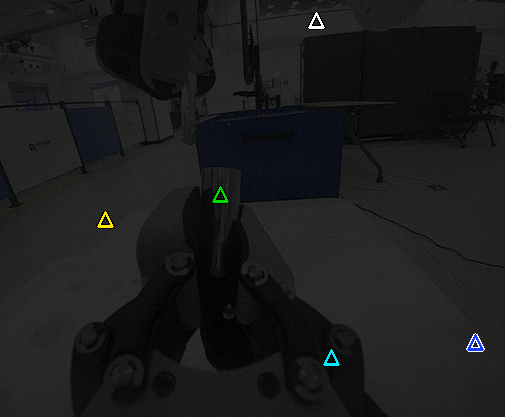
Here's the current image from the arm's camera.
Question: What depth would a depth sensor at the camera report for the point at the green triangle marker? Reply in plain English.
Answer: It's 0.110 metres away.

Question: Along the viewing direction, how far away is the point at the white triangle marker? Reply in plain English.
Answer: Maybe 5.498 metres.

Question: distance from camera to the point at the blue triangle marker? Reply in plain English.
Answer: 0.266 metres from the camera.

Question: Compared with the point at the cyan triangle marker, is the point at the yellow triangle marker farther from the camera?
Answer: Yes

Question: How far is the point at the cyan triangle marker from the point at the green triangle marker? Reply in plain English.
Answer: Straight line: 0.072 metres.

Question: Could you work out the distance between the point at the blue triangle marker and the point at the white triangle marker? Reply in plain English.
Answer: Around 6.875 metres.

